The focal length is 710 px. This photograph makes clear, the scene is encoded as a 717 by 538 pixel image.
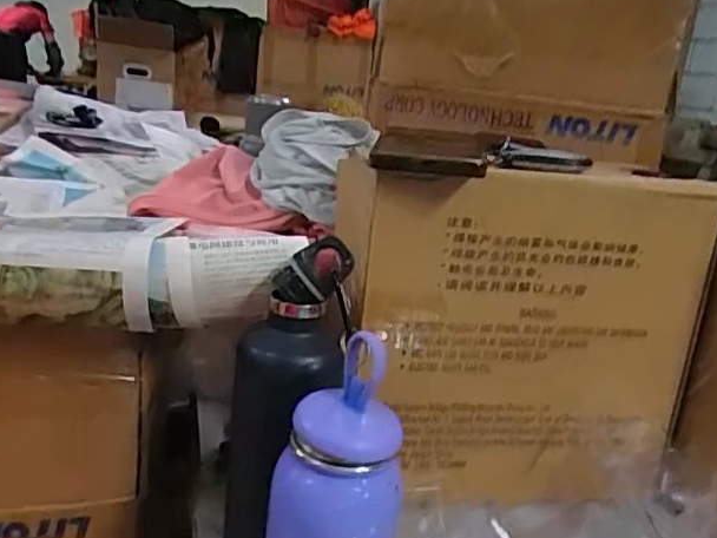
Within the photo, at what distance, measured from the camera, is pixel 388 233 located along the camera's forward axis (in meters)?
0.504

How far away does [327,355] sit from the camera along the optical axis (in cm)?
43.7

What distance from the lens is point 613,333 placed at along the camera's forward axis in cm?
56.6

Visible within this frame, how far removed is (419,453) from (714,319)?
260 mm

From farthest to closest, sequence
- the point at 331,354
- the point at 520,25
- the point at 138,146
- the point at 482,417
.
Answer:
the point at 138,146, the point at 520,25, the point at 482,417, the point at 331,354

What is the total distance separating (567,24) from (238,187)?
0.372 metres

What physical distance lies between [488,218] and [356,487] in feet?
0.735

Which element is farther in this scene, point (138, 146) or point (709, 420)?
point (138, 146)

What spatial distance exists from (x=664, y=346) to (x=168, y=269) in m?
0.394

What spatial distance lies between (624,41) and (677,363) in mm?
356

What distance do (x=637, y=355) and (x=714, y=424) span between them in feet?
0.271

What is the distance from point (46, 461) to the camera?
1.759 feet

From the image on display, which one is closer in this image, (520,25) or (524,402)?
(524,402)

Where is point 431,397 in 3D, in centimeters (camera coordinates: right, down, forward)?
(5.6, 10.0, 55.0)

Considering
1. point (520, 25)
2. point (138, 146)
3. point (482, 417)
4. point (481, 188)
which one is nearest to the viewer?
point (481, 188)

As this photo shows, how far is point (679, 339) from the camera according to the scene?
1.881 feet

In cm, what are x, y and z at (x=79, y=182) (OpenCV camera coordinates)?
(-35.5, -11.0, 91.1)

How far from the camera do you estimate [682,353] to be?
577mm

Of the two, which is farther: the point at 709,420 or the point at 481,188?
the point at 709,420

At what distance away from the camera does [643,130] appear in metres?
0.737

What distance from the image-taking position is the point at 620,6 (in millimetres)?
712

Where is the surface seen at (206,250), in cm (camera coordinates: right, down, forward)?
(-9.8, -1.2, 46.0)

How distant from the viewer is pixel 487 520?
54.3cm
